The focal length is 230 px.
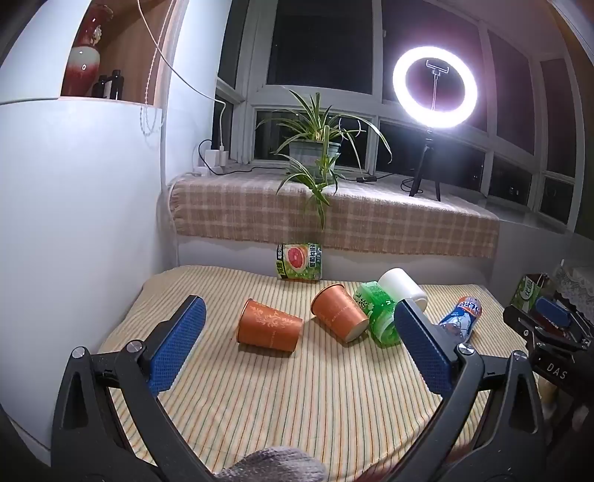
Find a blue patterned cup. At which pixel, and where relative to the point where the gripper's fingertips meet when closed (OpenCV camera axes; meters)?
[462, 315], offset (0.281, 0.104, 0.164)

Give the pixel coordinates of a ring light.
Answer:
(435,87)

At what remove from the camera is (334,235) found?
52.4 centimetres

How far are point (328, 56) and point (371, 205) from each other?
3.485 ft

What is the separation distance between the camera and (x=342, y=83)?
1.05 meters

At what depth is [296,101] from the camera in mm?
1079

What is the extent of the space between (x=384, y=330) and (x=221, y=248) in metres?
0.41

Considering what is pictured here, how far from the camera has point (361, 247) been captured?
0.53 metres

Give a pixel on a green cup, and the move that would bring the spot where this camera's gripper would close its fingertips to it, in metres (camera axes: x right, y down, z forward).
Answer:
(377, 310), offset (0.130, 0.090, 0.209)

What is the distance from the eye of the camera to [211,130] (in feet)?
2.37

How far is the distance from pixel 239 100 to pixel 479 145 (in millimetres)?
1526

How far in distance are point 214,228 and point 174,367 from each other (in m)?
0.49

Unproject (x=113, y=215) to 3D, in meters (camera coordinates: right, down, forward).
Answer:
(-0.358, -0.036, 0.339)

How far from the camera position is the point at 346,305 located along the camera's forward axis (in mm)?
338

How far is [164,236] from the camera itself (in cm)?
53.1

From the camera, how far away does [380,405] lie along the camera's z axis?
0.718 ft

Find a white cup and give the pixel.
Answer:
(403,286)

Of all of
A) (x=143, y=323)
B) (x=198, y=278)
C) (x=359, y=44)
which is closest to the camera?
(x=143, y=323)

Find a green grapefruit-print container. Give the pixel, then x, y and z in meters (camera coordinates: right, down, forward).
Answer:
(299, 261), at (0.004, 0.059, 0.476)

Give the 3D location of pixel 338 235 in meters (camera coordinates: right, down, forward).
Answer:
(0.094, 0.004, 0.523)

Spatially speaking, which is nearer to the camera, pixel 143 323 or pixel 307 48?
pixel 143 323

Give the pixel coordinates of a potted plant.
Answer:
[316, 148]

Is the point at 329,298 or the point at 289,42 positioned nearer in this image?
the point at 329,298
